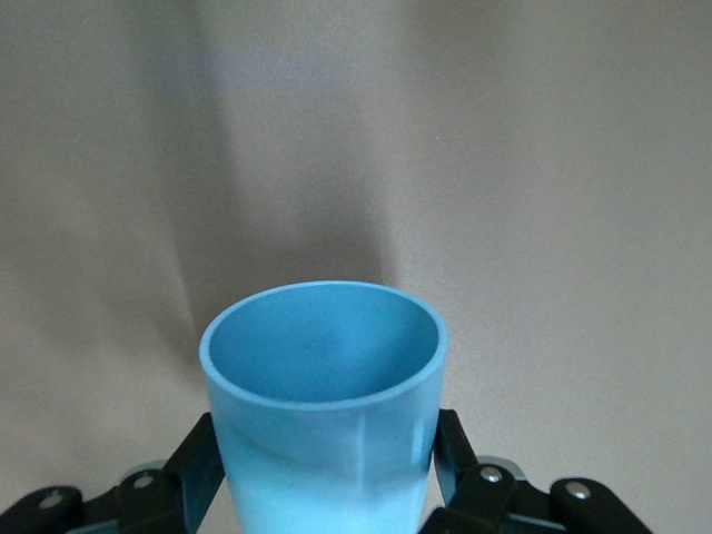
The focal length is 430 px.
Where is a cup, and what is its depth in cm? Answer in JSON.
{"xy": [323, 372], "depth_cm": 18.2}
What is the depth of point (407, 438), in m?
0.125
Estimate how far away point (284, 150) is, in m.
0.170
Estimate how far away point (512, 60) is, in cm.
17.8
